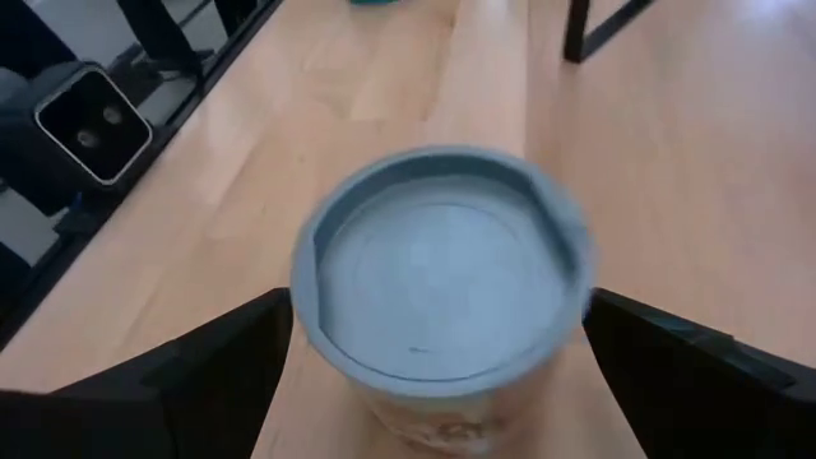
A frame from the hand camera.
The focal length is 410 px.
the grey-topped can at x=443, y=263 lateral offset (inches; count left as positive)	+0.1
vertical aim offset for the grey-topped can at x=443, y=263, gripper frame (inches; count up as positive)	+0.7
